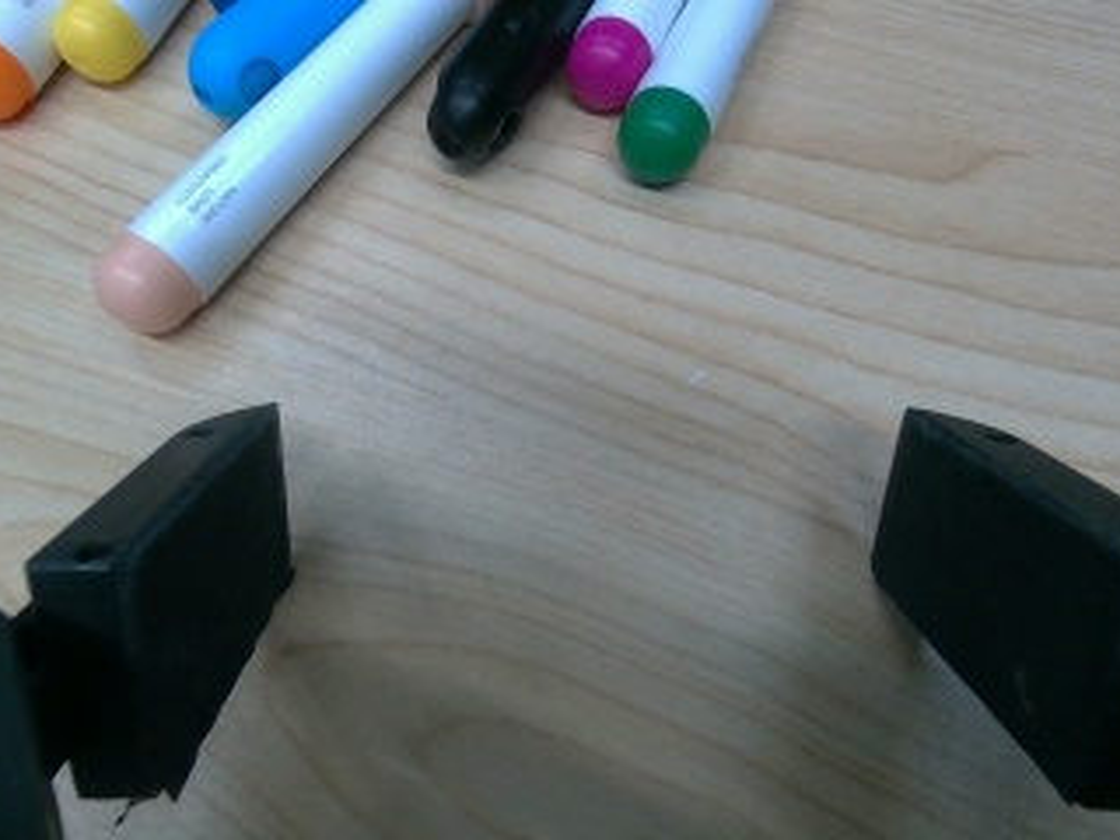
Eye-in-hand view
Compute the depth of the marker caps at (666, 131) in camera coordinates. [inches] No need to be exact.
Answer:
5 inches
